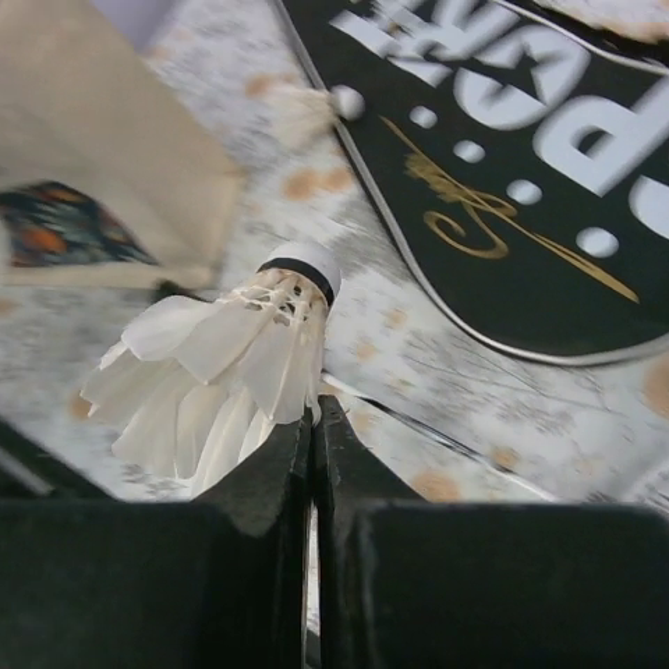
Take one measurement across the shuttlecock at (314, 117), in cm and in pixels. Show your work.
Real span ≈ 8.1 cm
Opposite edges: (273, 117), (358, 117)
Span in the image = 358 − 273 = 85 px
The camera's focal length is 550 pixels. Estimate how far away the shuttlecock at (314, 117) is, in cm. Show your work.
Depth = focal length × real span ÷ span in the image = 550 × 8.1 ÷ 85 = 52.4 cm
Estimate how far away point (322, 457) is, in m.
0.100
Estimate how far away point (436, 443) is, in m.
0.377
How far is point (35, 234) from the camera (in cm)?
56.7
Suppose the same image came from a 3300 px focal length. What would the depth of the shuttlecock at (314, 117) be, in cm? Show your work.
Depth = focal length × real span ÷ span in the image = 3300 × 8.1 ÷ 85 = 314.5 cm
